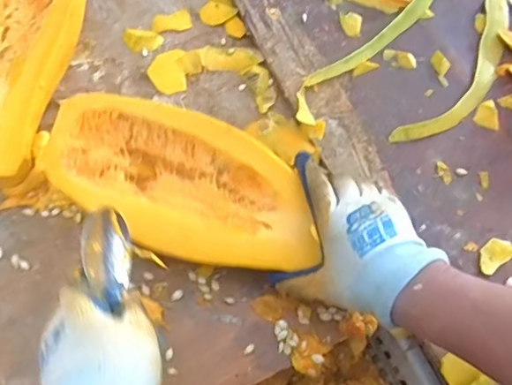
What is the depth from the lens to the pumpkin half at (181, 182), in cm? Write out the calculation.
Edges: (42, 156), (317, 231)
Actual span across the view ≈ 27.6 cm
Apparent span = sqrt((317 - 42)^2 + (231 - 156)^2) = 285 px
Focal length ≈ 510 px
Depth = focal length * actual span / apparent span = 510 * 27.6 / 285 = 49.4 cm
